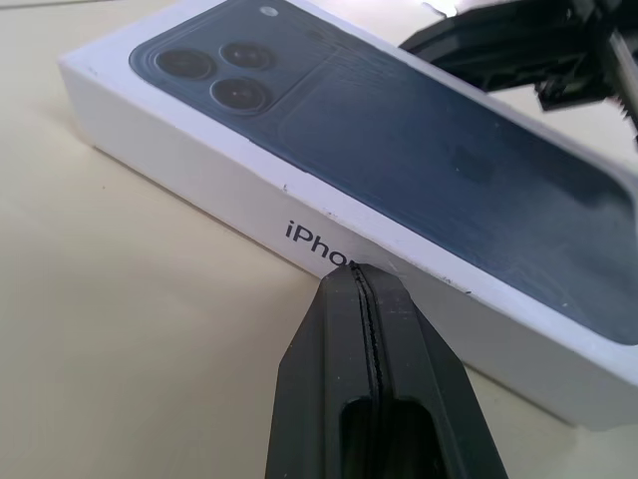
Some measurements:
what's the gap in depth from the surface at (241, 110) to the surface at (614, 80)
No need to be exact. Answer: 3cm
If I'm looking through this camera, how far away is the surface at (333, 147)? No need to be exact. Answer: 10cm
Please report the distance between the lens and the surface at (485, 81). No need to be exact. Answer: 15cm
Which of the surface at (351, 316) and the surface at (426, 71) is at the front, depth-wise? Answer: the surface at (351, 316)
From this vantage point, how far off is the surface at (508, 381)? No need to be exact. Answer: 10cm
